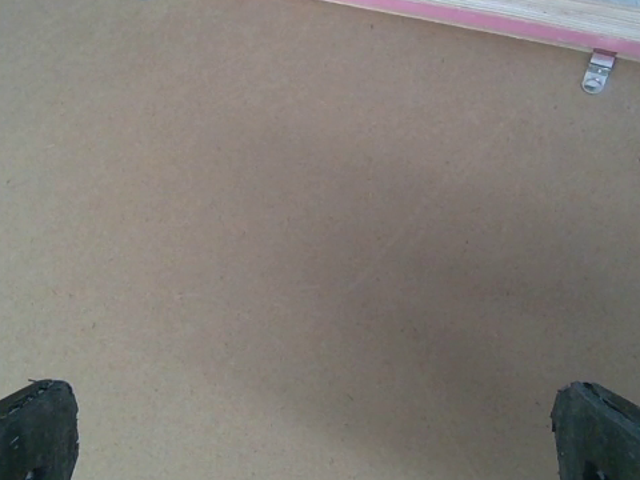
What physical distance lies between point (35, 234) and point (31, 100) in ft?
0.225

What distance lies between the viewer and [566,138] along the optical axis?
19.4cm

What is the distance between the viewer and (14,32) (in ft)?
0.831

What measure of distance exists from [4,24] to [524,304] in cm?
27.4

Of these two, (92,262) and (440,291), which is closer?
(440,291)

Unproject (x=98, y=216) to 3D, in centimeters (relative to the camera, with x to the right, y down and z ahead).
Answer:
(-9.3, -1.0, 21.7)

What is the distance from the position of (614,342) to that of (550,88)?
0.097 metres

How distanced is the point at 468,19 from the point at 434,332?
0.123 meters

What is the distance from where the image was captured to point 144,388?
0.628ft

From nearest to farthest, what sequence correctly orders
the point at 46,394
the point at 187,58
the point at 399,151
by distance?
the point at 46,394 → the point at 399,151 → the point at 187,58

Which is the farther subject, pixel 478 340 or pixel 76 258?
pixel 76 258

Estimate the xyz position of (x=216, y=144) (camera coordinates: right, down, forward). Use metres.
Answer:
(-0.043, -0.039, 0.214)

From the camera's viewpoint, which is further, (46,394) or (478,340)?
(478,340)

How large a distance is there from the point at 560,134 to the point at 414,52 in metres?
0.066

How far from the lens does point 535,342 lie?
174mm

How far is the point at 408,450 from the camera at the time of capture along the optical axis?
0.547 feet

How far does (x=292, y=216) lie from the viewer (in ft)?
0.654

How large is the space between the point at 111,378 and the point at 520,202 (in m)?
0.165

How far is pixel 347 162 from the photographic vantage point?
0.203m

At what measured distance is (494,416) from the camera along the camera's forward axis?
167mm

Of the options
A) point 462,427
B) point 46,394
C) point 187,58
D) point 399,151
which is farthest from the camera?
point 187,58

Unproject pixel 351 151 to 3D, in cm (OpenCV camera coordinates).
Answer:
(1.2, -3.5, 20.5)

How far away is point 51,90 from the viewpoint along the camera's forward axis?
0.241 meters
